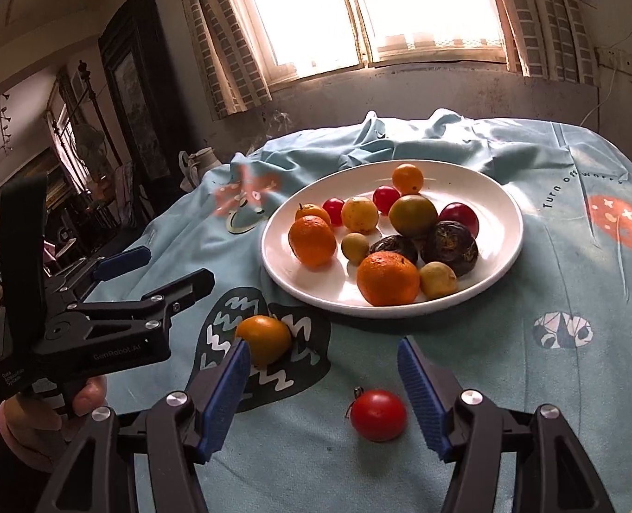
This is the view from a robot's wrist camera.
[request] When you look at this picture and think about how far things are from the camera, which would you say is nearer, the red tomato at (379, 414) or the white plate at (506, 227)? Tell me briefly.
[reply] The red tomato, it seems.
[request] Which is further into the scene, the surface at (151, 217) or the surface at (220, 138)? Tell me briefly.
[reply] The more distant is the surface at (151, 217).
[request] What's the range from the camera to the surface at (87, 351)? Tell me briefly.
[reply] It's roughly 9.6 cm from the lens.
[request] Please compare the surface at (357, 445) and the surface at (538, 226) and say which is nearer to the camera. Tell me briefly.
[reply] That's the surface at (357, 445).
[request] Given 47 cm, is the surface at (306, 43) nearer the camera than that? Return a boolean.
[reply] False
